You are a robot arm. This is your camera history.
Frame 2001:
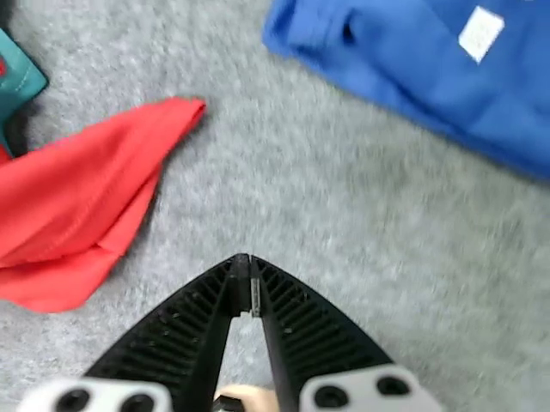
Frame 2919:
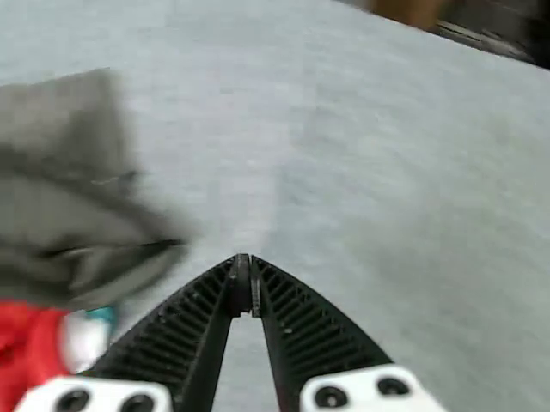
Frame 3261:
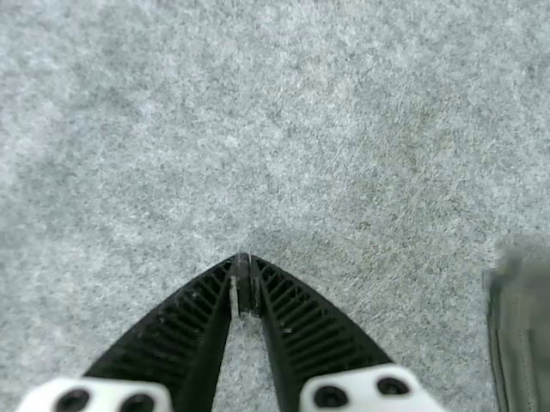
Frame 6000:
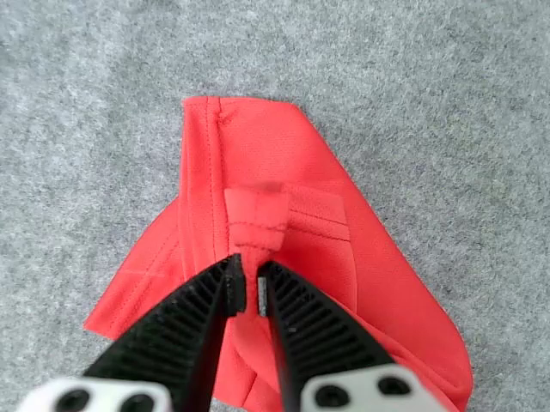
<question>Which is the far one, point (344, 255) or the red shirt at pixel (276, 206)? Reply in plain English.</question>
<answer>I think point (344, 255).</answer>
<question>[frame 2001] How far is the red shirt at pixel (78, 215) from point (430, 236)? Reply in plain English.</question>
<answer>About 17.5 centimetres apart.</answer>
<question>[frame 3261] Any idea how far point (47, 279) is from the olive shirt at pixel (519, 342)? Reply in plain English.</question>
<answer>Roughly 18.7 centimetres in a straight line.</answer>
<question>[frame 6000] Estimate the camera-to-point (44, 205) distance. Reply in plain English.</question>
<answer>Maybe 19.6 centimetres.</answer>
